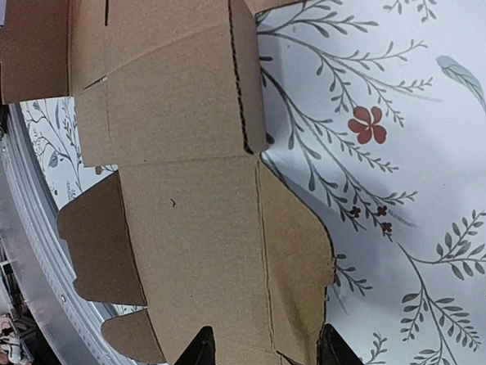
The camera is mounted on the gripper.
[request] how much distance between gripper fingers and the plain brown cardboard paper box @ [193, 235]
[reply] About 2.6 inches straight-line.
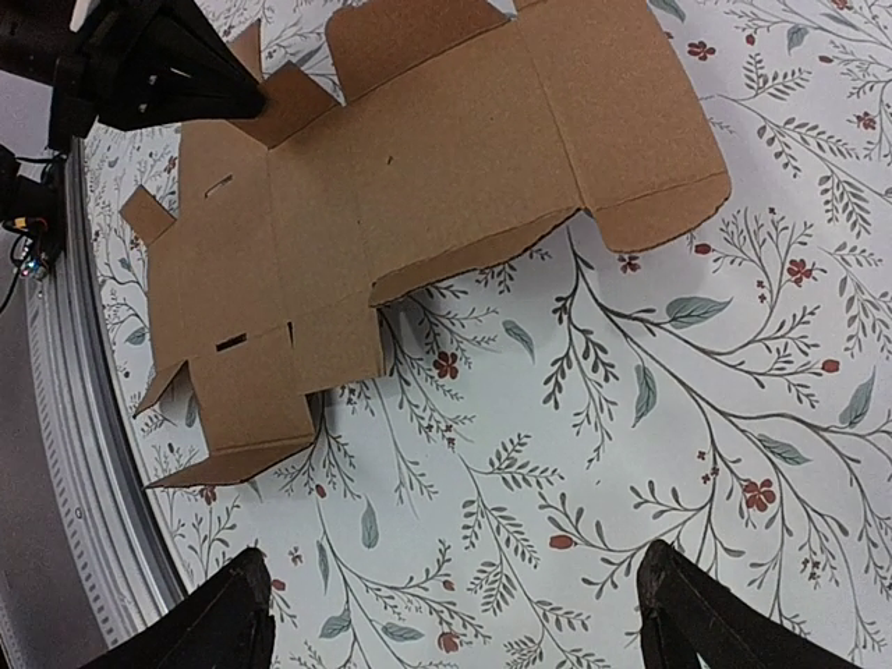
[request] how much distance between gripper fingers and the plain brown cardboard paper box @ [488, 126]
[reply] About 6.8 inches straight-line.
